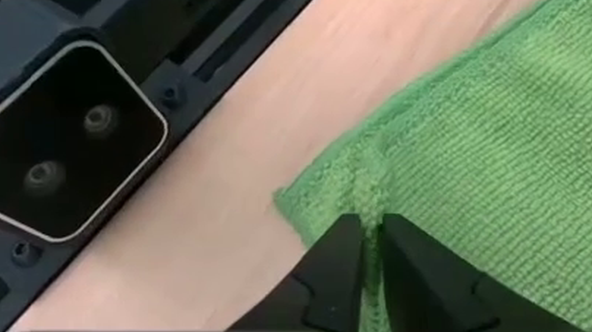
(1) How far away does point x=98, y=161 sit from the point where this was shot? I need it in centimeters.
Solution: roughly 12.1 cm
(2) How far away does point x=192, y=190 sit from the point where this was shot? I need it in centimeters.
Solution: roughly 14.2 cm
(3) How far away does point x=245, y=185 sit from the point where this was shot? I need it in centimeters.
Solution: roughly 14.0 cm
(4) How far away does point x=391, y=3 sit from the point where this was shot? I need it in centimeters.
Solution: roughly 15.7 cm
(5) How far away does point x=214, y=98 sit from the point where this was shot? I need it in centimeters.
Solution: roughly 15.3 cm
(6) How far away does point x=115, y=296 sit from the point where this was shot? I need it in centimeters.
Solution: roughly 13.3 cm
